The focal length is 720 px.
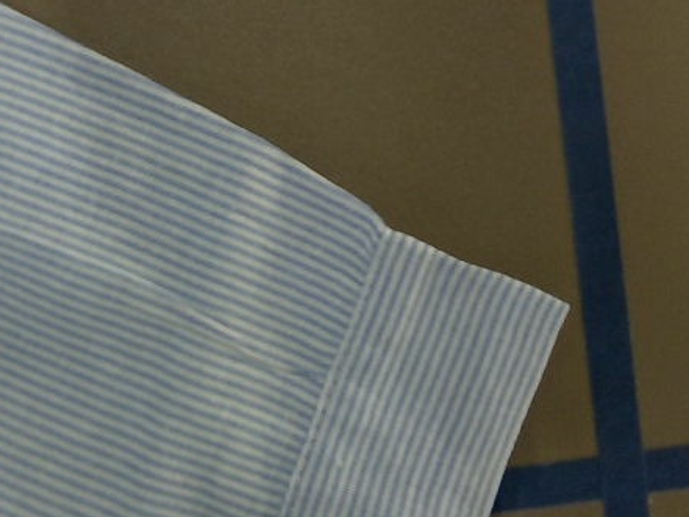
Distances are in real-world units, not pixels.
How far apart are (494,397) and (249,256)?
61 millimetres

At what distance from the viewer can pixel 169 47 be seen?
15.2 cm

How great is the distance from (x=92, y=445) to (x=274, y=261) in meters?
0.05

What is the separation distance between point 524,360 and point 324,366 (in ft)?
0.14

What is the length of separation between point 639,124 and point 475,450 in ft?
0.26

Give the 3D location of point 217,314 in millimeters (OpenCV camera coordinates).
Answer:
(-27, 12, 154)

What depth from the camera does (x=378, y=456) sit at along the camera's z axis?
155 millimetres

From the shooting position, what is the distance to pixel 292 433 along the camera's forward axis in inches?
6.10

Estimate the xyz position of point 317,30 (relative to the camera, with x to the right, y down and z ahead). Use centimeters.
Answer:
(-0.6, -4.9, 15.4)

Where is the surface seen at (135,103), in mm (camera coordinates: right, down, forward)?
(-45, -34, 153)

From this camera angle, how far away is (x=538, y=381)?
6.31 inches

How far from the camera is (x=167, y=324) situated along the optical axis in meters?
0.15

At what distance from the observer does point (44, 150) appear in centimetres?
15.2

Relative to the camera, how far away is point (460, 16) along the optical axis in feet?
0.51

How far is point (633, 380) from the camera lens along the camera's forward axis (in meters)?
0.17

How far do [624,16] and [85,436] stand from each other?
14.7cm

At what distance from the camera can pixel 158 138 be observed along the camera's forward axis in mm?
154

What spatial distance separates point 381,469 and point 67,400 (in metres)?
0.07
